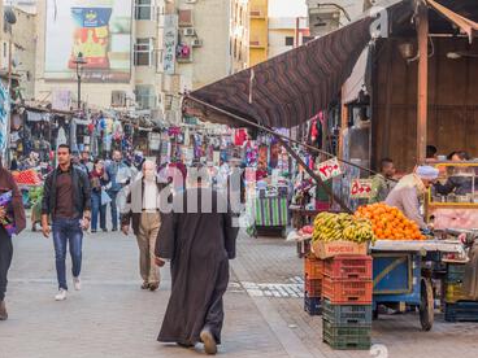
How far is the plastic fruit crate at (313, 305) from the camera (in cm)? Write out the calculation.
Opposite edges: (313, 297), (313, 315)
Real size ≈ 19.7 cm
Size in pixels = 315 − 297 = 18 px
Focal length ≈ 1290 px
Depth = focal length × real size / size in pixels = 1290 × 19.7 / 18 = 1411.8 cm
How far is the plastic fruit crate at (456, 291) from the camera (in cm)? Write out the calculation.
Opposite edges: (444, 298), (469, 298)
Real size ≈ 26.0 cm
Size in pixels = 469 − 444 = 25 px
Depth = focal length × real size / size in pixels = 1290 × 26.0 / 25 = 1341.6 cm
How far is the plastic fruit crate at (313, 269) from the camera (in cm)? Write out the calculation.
Opposite edges: (312, 256), (312, 279)
Real size ≈ 24.0 cm
Size in pixels = 279 − 256 = 23 px
Depth = focal length × real size / size in pixels = 1290 × 24.0 / 23 = 1346.1 cm
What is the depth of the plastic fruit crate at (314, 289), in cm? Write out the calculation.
Opposite edges: (313, 279), (313, 297)
Real size ≈ 19.4 cm
Size in pixels = 297 − 279 = 18 px
Depth = focal length × real size / size in pixels = 1290 × 19.4 / 18 = 1390.3 cm
